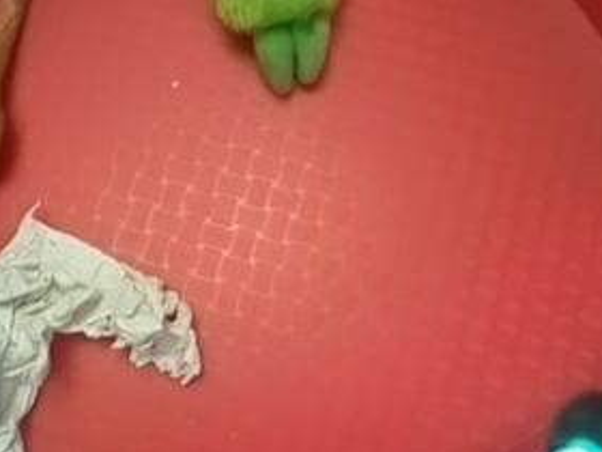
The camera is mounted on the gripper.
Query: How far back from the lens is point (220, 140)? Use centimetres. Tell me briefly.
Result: Estimated at 21.8 cm.
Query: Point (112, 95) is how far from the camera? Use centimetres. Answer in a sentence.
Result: The depth is 22.1 cm.
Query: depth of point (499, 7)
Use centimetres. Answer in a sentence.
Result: It's roughly 23.0 cm from the lens.
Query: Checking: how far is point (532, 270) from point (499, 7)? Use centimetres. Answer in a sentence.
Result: It's about 8.6 cm.
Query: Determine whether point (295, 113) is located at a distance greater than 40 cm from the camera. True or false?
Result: False
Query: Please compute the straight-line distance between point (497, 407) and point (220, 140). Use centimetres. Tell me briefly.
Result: 11.4 cm
